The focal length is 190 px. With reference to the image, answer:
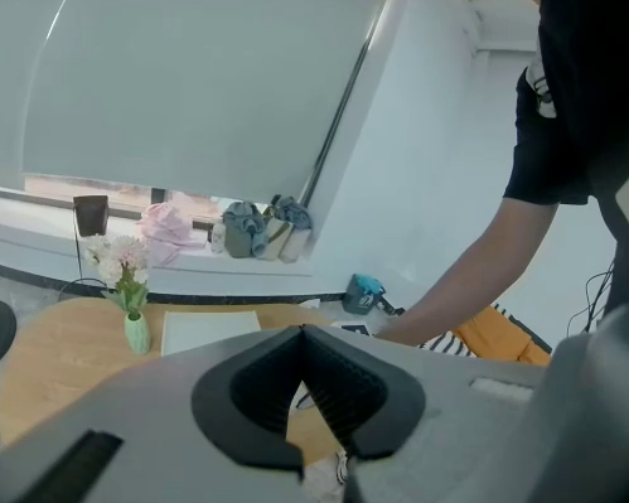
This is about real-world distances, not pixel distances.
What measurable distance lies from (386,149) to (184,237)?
1.368 m

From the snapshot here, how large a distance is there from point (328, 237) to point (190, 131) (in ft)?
3.472

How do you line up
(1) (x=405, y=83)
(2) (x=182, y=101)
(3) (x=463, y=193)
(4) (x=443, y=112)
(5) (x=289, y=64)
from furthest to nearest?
(3) (x=463, y=193)
(4) (x=443, y=112)
(1) (x=405, y=83)
(5) (x=289, y=64)
(2) (x=182, y=101)

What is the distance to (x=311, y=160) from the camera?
3.996 feet

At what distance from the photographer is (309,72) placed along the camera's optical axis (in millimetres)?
849

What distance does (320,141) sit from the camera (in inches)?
45.64

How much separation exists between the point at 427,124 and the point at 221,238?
1656 mm

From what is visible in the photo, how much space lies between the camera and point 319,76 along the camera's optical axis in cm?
88.5

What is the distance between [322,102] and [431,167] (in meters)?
1.067

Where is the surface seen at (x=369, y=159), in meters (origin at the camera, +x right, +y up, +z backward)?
(0.356, 0.570, -1.086)

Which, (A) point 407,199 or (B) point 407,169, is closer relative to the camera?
(B) point 407,169

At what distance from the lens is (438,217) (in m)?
1.620

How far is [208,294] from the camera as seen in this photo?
110.4 cm

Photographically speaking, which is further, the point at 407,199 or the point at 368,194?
the point at 407,199

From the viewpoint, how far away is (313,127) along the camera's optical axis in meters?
1.079

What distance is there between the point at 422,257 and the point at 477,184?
83.0 centimetres

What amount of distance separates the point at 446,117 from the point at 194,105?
184.9cm

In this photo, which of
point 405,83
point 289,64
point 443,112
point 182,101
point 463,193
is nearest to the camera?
point 182,101

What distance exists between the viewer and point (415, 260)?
5.877 feet

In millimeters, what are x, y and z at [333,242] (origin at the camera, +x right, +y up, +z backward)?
(134, 61, -1335)

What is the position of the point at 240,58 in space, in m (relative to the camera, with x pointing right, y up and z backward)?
(-0.384, 1.010, -0.656)

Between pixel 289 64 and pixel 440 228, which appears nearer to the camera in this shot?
pixel 289 64

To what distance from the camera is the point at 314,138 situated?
112.6 cm
